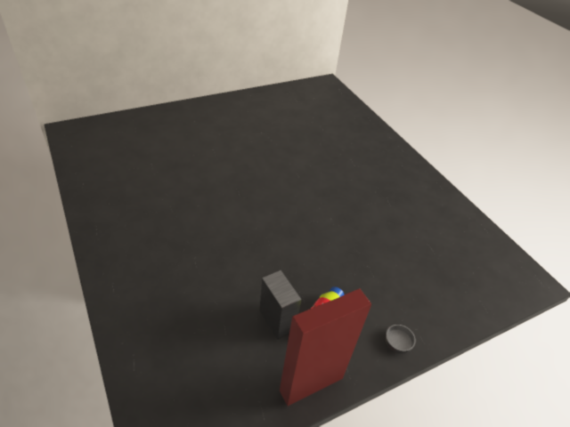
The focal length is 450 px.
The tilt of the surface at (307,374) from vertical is 0°.
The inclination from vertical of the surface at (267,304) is 0°.
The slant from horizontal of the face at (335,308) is 0°.
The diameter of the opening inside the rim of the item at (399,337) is 5.3 centimeters.
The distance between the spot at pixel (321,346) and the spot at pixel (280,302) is 14.5 centimeters.
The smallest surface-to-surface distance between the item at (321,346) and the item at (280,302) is 8.9 centimeters.
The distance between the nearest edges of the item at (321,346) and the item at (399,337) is 11.3 centimeters.
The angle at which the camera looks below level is 45°.
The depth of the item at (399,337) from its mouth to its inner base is 1.3 centimeters.
